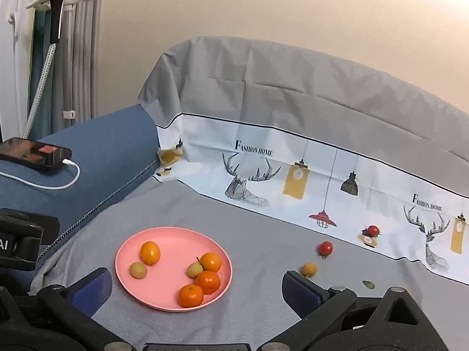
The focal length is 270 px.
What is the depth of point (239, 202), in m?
0.69
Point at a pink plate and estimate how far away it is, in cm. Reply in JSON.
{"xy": [181, 246], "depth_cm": 51.2}
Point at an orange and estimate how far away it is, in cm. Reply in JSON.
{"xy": [191, 296], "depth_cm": 38.6}
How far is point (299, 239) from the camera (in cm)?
58.5
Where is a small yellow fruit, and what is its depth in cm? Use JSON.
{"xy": [310, 268], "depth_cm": 48.1}
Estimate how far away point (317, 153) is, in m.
0.72
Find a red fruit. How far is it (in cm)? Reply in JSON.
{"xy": [326, 247], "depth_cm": 53.6}
